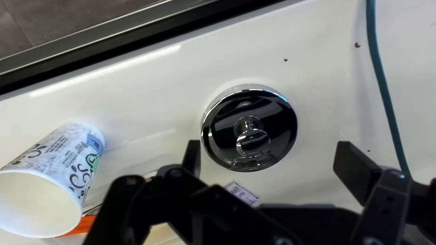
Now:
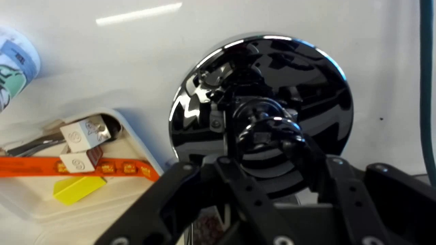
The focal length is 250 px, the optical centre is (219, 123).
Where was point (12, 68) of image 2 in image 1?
[94, 154]
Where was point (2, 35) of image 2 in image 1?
[84, 130]
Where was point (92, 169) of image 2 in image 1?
hidden
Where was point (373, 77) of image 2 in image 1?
[355, 123]
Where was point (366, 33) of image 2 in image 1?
[343, 95]
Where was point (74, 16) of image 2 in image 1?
[131, 109]
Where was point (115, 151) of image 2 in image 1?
hidden
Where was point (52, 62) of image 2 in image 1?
[114, 141]
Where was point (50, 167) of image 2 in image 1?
hidden
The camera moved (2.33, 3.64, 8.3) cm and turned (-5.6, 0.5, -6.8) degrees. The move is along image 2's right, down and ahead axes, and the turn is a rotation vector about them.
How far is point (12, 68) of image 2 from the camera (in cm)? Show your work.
Same point in image 1: (94, 154)
Lens distortion: small
Without the rotation = (94, 154) rotated by (5.6, -0.5, 6.8) degrees = (90, 114)
Disparity in x = 90 - 12 = 78 px
Pixels from centre = 90 - 219 = -129 px
Depth = (focal length · move right - pixels from centre · move ahead) / disparity = (250 · 2.33 - (-129) · 8.3) / 78 = (582.5 - (-1070.7)) / 78 = 1653.2 / 78 = 21.2 cm
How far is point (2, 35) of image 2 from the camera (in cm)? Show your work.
Same point in image 1: (84, 130)
Lens distortion: small
Without the rotation = (84, 130) rotated by (5.6, -0.5, 6.8) degrees = (82, 89)
Disparity in x = 82 - 2 = 80 px
Pixels from centre = 82 - 219 = -137 px
Depth = (focal length · move right - pixels from centre · move ahead) / disparity = (250 · 2.33 - (-137) · 8.3) / 80 = (582.5 - (-1137.1)) / 80 = 1719.6 / 80 = 21.5 cm
